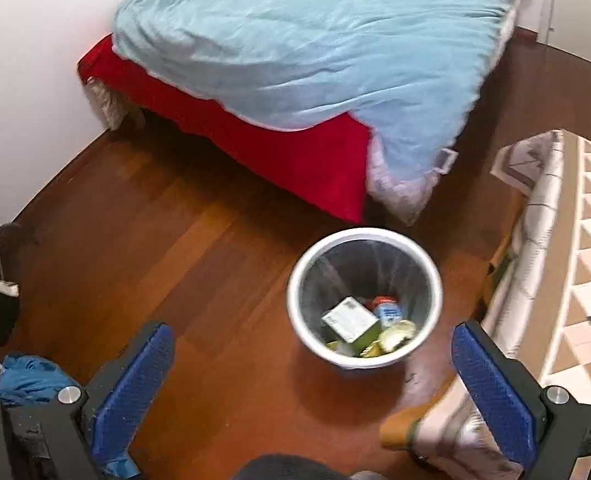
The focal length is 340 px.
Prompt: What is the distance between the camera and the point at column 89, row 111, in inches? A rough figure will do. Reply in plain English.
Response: The point at column 89, row 111 appears at a camera distance of 54 in.

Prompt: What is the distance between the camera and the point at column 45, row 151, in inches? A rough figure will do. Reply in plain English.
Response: The point at column 45, row 151 appears at a camera distance of 49 in.

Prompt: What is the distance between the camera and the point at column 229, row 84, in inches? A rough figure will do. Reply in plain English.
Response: The point at column 229, row 84 appears at a camera distance of 29 in.

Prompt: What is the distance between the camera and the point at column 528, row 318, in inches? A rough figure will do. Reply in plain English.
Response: The point at column 528, row 318 appears at a camera distance of 12 in.

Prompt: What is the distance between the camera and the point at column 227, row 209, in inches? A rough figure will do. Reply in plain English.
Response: The point at column 227, row 209 appears at a camera distance of 43 in.

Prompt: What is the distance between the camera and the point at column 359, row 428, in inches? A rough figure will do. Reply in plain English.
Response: The point at column 359, row 428 appears at a camera distance of 25 in.

